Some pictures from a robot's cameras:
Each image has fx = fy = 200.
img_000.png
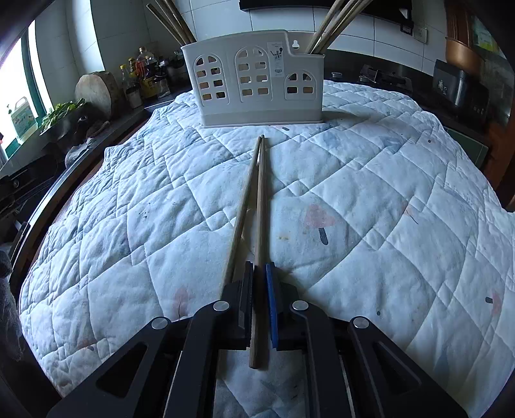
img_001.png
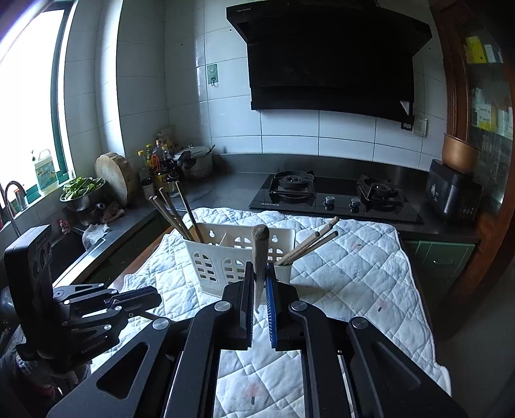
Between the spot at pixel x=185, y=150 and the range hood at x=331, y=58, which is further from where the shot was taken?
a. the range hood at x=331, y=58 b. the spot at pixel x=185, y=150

b

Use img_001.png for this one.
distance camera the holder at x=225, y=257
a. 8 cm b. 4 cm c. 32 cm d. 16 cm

c

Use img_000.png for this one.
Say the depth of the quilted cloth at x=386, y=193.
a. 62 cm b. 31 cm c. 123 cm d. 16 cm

d

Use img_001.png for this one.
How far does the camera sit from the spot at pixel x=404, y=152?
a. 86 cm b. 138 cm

a

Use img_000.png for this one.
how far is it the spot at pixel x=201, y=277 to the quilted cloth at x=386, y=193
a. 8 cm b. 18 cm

b

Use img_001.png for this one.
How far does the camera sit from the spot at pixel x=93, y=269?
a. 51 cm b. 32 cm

a

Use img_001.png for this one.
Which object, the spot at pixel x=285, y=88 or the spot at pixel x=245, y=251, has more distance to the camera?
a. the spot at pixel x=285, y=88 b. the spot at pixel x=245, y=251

a

